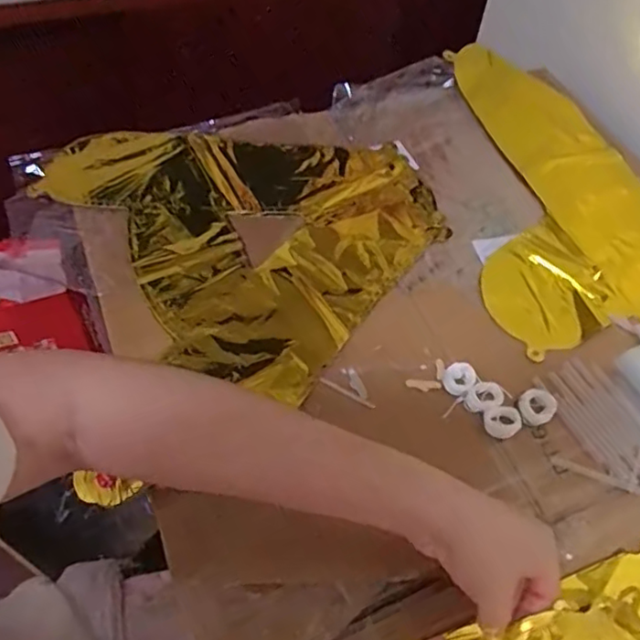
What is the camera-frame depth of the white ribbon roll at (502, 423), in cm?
45.7
